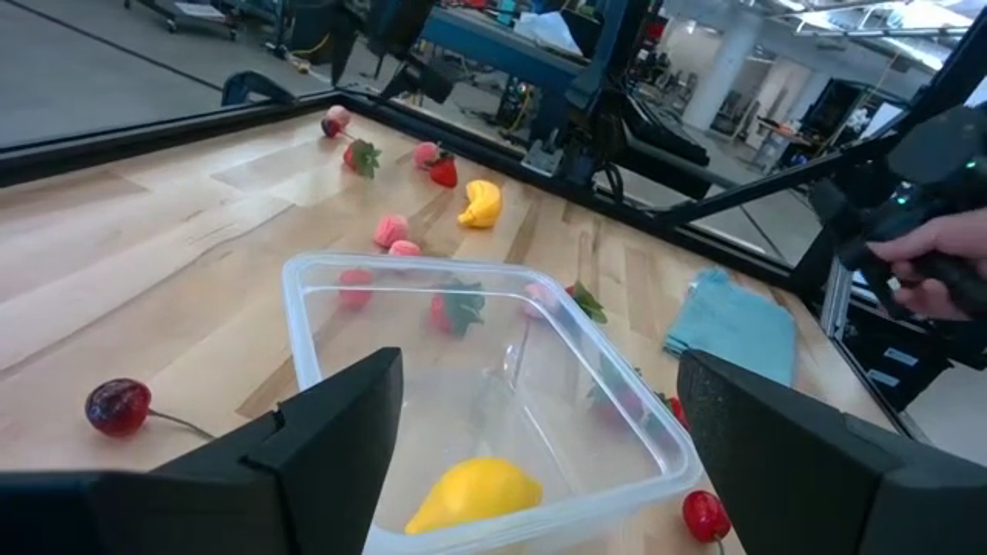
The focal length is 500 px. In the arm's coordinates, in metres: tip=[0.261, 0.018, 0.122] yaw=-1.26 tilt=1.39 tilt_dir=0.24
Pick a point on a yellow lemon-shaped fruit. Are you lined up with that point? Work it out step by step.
Yellow lemon-shaped fruit: at (485, 487)
Spot straight below the gripper: below the image
Gap right in the image ≈ 0.021 m
Gap up in the image ≈ 0.050 m
Image right, in the arm's axes = (cos(yaw), sin(yaw)) = (cos(-1.26), sin(-1.26)) = (0.306, -0.952)
Image up, in the arm's axes = (-sin(yaw), cos(yaw)) = (0.952, 0.306)
Move = gap right × image right + gap up × image up = 0.021 × (0.306, -0.952) + 0.050 × (0.952, 0.306) = (0.054, -0.005) m
Goal = tip + move = (0.261, 0.018) + (0.054, -0.005) = (0.315, 0.013) m
Length of the move = √(0.054² + (-0.005)²) = 0.054 m
Lined up (within 0.02 m)? 0.054 ≥ 0.02, so no
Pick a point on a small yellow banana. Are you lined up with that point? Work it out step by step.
Small yellow banana: at (481, 215)
Spot straight below the gripper: below the image
Gap right in the image ≈ 0.021 m
Gap up in the image ≈ 0.418 m
Image right, in the arm's axes = (cos(yaw), sin(yaw)) = (cos(-1.26), sin(-1.26)) = (0.306, -0.952)
Image up, in the arm's axes = (-sin(yaw), cos(yaw)) = (0.952, 0.306)
Move = gap right × image right + gap up × image up = 0.021 × (0.306, -0.952) + 0.418 × (0.952, 0.306) = (0.404, 0.108) m
Goal = tip + move = (0.261, 0.018) + (0.404, 0.108) = (0.665, 0.126) m
Length of the move = √(0.404² + 0.108²) = 0.418 m
Lined up (within 0.02 m)? 0.418 ≥ 0.02, so no
